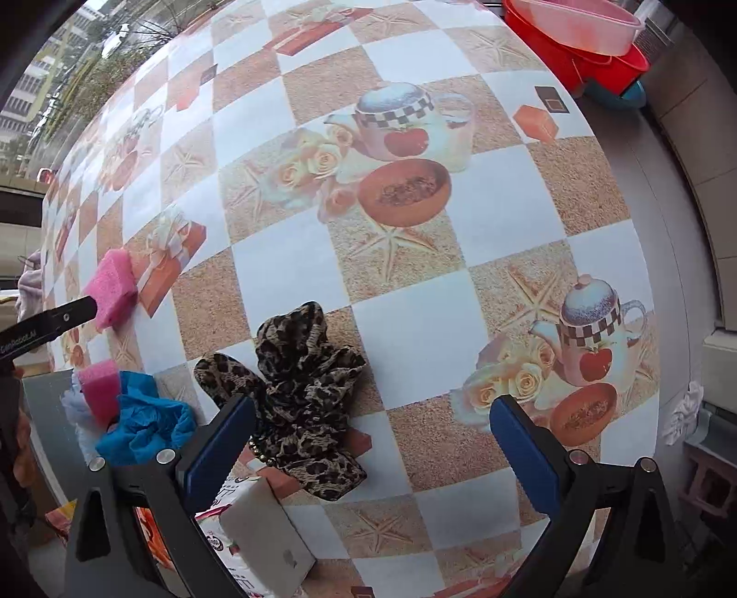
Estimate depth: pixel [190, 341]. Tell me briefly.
The depth is 17.4 cm.

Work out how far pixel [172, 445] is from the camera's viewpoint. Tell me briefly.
Depth: 15.0 cm.

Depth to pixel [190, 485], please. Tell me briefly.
5.5 cm or so.

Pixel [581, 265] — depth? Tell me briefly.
Around 13.1 cm.

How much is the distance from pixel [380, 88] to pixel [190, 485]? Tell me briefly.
Best guess: 22.2 cm.

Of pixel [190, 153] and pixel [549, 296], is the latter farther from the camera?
nope

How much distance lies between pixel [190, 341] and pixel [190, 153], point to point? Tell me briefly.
Estimated: 15.2 cm.

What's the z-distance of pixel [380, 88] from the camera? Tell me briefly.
About 14.4 cm from the camera.

